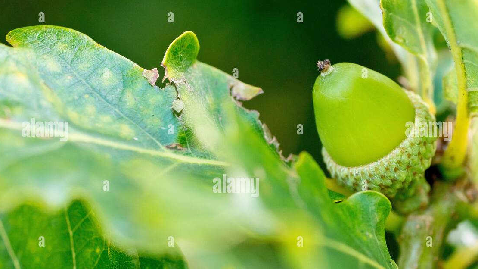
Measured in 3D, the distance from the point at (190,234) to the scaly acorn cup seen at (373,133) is 1.5in.
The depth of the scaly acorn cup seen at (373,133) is 4.0in.
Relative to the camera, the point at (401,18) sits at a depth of 4.1in.
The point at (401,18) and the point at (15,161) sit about 2.0in from each other.
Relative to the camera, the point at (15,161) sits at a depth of 3.3in.
